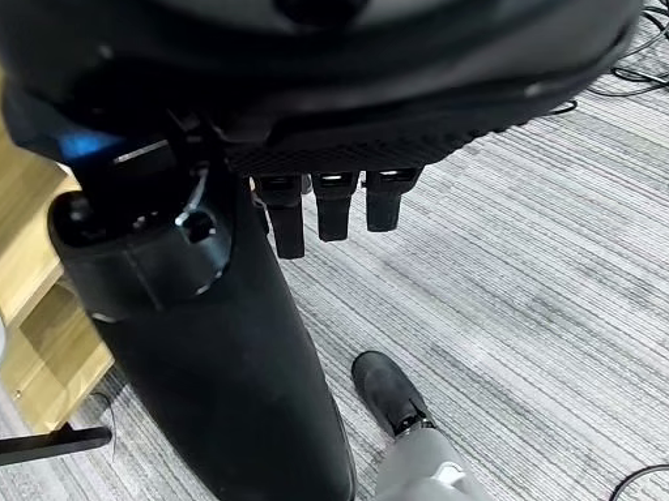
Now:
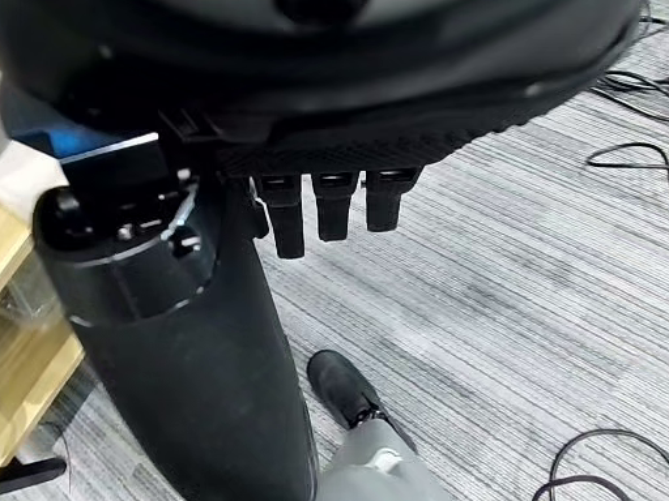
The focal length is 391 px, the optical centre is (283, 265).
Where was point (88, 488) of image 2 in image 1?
[130, 460]
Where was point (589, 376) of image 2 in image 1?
[662, 406]
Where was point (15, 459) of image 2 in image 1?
[67, 425]
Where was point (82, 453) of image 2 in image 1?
[128, 425]
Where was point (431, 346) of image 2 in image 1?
[487, 358]
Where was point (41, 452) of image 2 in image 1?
[89, 420]
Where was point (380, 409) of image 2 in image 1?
[427, 417]
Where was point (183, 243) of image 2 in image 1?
moved
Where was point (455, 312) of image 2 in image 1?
[516, 324]
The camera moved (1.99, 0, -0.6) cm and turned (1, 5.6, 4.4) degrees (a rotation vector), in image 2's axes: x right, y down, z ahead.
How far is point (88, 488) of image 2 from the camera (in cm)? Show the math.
Same point in image 1: (130, 460)
Lens distortion: small
Without the rotation = (130, 460) rotated by (-1, -5.6, -4.4) degrees = (99, 491)
Parallax in x = 99 - 88 = 11 px
Pixels from centre = 99 - 283 = -184 px
Depth = (focal length * move right - pixels from centre * move ahead) / parallax = (391 * 1.99 - (-184) * (-0.6)) / 11 = (778.09 - 110.4) / 11 = 667.69 / 11 = 60.7 cm
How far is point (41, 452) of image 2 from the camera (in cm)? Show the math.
Same point in image 1: (89, 420)
Lens distortion: small
Without the rotation = (89, 420) rotated by (-1, -5.6, -4.4) degrees = (51, 454)
Parallax in x = 51 - 41 = 10 px
Pixels from centre = 51 - 283 = -232 px
Depth = (focal length * move right - pixels from centre * move ahead) / parallax = (391 * 1.99 - (-232) * (-0.6)) / 10 = (778.09 - 139.2) / 10 = 638.89 / 10 = 63.9 cm
